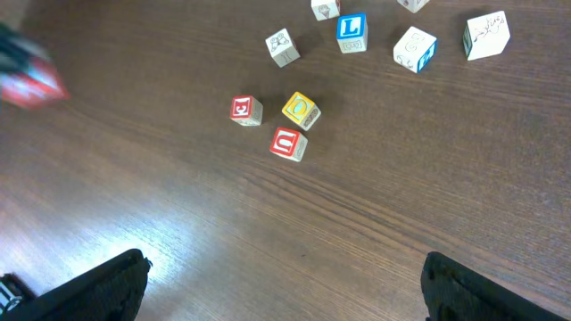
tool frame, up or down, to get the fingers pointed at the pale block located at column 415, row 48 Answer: Up
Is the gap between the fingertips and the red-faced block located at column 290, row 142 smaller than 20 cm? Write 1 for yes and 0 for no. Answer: 0
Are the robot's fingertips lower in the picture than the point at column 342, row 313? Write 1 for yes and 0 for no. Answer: 0
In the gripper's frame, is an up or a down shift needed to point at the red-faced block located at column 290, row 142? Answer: Down
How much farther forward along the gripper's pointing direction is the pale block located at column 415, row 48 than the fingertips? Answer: Approx. 9.9 in
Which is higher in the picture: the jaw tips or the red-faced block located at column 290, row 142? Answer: The red-faced block located at column 290, row 142
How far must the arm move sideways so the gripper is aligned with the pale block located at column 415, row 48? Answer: Right by 5.4 in
